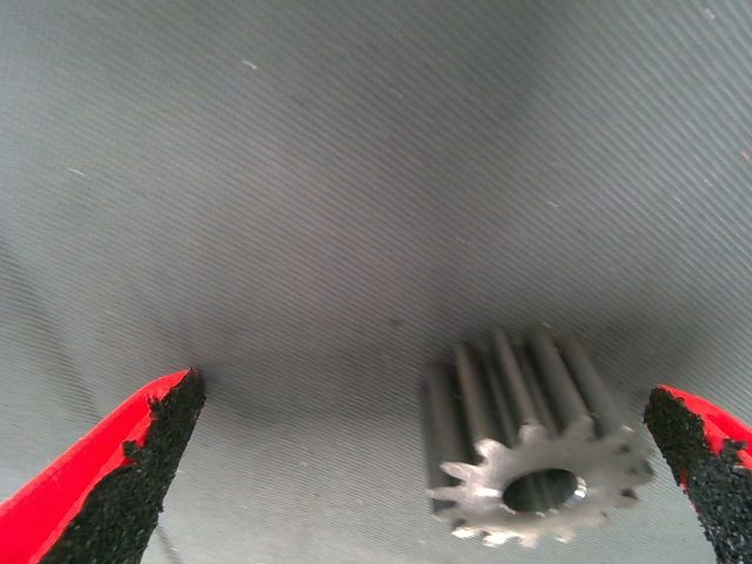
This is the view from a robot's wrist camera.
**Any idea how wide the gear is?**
Probably around 3.1 centimeters.

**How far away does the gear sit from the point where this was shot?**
Close to 7.2 centimeters.

